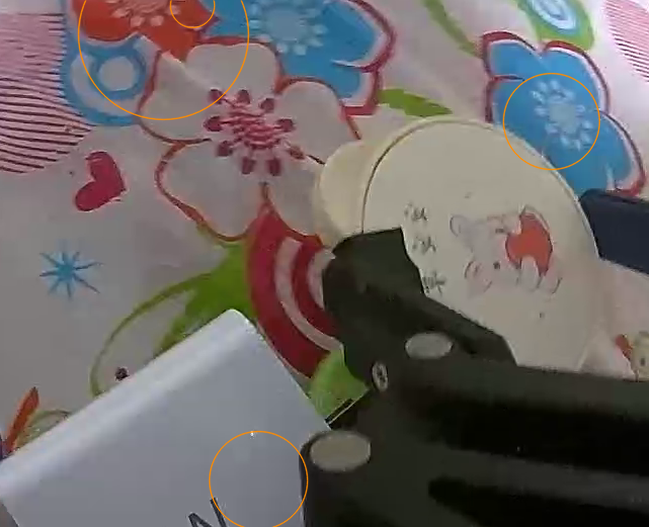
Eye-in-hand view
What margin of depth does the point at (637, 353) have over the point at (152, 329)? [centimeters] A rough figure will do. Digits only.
5
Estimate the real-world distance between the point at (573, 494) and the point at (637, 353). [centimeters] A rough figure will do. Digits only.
16
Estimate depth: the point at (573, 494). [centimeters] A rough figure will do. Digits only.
6
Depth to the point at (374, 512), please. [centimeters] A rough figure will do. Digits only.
6
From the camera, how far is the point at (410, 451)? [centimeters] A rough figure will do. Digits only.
7
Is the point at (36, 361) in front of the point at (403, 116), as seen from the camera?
yes
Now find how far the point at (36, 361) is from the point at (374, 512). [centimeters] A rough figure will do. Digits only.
11
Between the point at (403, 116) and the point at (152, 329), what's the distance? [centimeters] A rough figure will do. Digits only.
11
